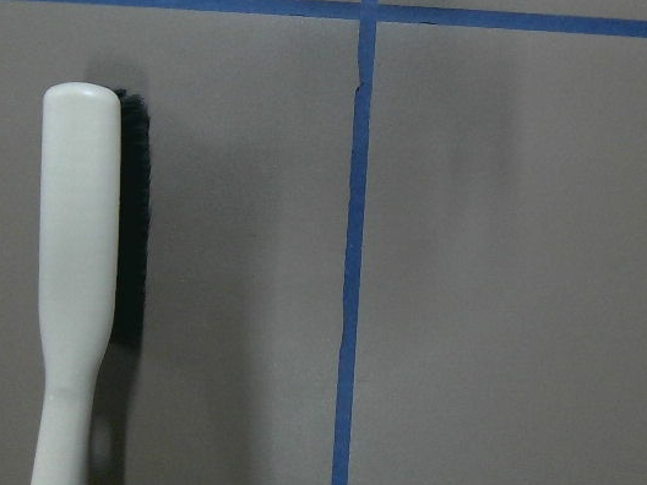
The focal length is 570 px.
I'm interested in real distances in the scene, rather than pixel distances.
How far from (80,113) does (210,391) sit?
183 mm

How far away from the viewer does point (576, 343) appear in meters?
0.357

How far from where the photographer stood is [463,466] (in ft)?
1.196

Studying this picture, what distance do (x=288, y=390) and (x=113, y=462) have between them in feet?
0.399

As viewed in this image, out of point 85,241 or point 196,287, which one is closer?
point 85,241

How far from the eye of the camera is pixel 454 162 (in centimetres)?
34.8

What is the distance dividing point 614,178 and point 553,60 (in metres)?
0.083

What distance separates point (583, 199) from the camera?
34.8 centimetres

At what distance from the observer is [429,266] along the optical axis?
0.354 metres

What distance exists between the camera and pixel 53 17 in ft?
1.143

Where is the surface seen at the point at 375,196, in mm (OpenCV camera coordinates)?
(33, -29, 351)

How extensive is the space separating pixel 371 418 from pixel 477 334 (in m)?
0.086

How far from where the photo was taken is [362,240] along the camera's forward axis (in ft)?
1.162

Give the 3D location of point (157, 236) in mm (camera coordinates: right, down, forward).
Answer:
(-104, -4, 357)

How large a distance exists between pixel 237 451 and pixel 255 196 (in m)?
0.163

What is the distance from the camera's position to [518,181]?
0.348 meters

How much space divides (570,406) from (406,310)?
4.84 inches

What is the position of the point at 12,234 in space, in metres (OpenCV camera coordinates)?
(-0.194, -0.005, 0.359)

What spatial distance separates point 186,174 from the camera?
1.159 feet

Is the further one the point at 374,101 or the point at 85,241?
the point at 374,101
